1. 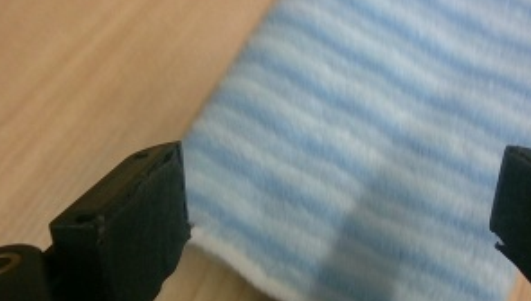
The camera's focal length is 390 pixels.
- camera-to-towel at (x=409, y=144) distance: 13.8 centimetres
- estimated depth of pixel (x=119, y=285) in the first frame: 7.0 centimetres
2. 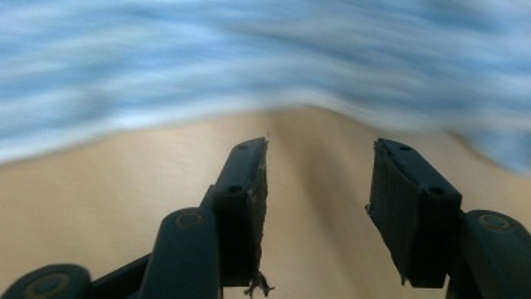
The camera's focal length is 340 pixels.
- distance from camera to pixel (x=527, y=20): 14.5 centimetres
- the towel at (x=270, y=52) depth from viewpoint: 14.7 centimetres
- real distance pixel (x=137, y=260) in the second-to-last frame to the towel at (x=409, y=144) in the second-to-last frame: 10.1 centimetres
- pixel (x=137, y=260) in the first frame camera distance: 7.6 centimetres
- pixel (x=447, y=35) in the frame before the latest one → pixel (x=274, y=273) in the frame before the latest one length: 11.1 centimetres
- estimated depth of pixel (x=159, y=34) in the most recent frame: 14.5 centimetres
